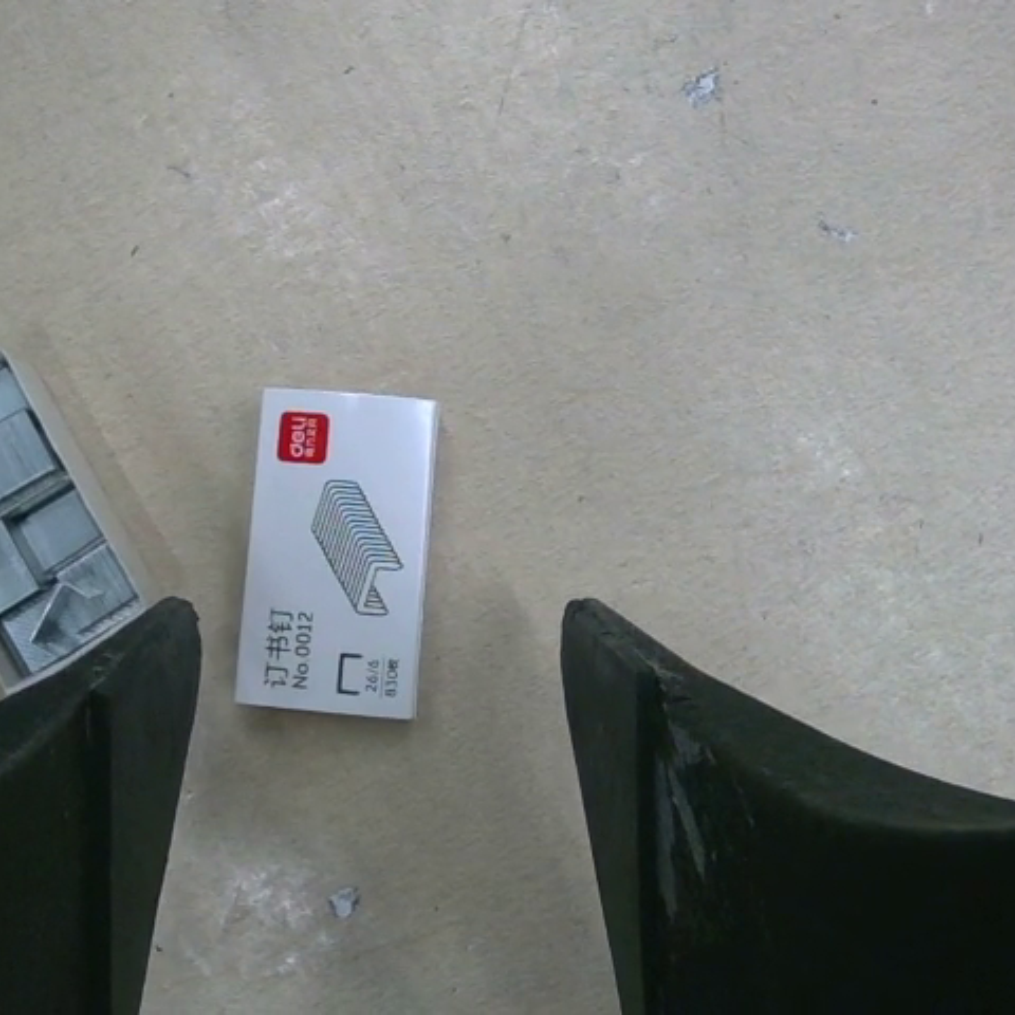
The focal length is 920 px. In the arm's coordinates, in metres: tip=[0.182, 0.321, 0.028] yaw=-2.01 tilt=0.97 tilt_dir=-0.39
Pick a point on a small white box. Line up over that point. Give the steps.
Small white box: pixel (343, 459)
Spot straight below the gripper: (381, 615)
Error right in the picture ≈ -0.007 m
Error up in the picture ≈ 0.027 m
Picture right, in the arm's axes = (cos(yaw), sin(yaw)) = (cos(-2.01), sin(-2.01)) = (-0.425, -0.905)
Picture up, in the arm's axes = (-sin(yaw), cos(yaw)) = (0.905, -0.425)
Move = error right * picture right + error up * picture up = -0.007 * (-0.425, -0.905) + 0.027 * (0.905, -0.425) = (0.027, -0.005) m
New position = tip + move = (0.182, 0.321) + (0.027, -0.005) = (0.209, 0.316) m
Distance to move = sqrt(0.027^2 + (-0.005)^2) = 0.027 m
Lined up before the move (within 0.02 m)? 0.027 >= 0.02, so no
